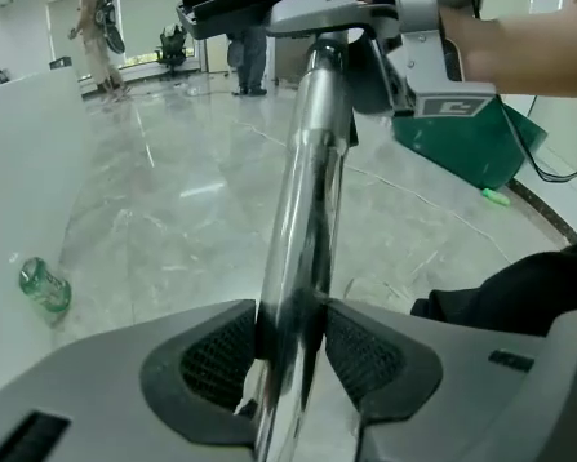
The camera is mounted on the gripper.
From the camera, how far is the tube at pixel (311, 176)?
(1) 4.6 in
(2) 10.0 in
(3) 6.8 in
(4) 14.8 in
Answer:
1
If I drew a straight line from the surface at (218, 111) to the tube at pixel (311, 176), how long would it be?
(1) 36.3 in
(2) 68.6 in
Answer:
2
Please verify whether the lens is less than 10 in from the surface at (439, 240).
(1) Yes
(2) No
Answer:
2
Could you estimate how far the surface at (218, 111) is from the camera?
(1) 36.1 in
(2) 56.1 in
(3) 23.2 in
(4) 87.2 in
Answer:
2
